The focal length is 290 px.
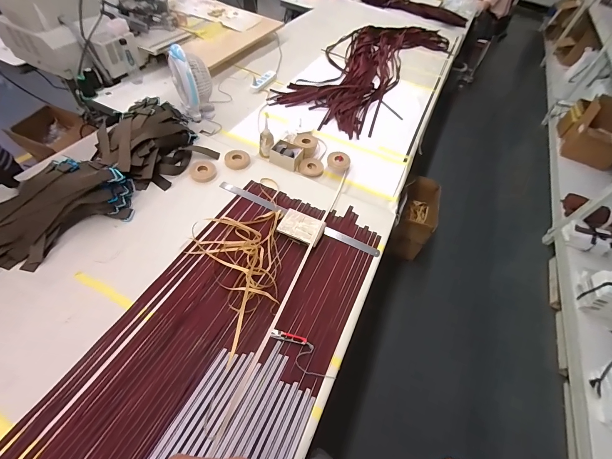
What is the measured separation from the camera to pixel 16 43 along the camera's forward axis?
1.327m

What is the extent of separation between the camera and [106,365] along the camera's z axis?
2.271 feet

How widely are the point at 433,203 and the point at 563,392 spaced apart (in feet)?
3.997

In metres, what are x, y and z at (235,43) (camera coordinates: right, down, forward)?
(-0.431, -1.145, 1.766)

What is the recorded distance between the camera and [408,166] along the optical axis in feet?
4.266

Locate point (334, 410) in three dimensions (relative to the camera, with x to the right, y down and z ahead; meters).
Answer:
(0.145, 0.918, 1.459)

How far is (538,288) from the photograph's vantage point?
6.456 feet

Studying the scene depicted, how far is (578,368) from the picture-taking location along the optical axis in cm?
145.3

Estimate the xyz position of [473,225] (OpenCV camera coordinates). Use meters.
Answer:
(1.250, -0.030, 2.150)

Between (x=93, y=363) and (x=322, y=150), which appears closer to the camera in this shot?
(x=93, y=363)

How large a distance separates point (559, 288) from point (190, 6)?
2.999 m

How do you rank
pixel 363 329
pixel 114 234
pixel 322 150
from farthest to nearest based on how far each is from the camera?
pixel 363 329 > pixel 322 150 > pixel 114 234

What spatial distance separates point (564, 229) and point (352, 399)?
1.815 meters

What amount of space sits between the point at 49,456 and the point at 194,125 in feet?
3.813

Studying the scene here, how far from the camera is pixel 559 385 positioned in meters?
1.588

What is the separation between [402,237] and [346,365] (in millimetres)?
814

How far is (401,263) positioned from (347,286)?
0.998 m

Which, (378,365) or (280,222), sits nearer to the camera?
(280,222)

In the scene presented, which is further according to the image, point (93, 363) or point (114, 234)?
point (114, 234)

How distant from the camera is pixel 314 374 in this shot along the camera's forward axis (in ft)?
2.371

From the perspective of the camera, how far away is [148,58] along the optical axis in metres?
1.550

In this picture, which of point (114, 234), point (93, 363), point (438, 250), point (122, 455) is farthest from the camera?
point (438, 250)

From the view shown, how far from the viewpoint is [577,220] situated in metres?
1.917
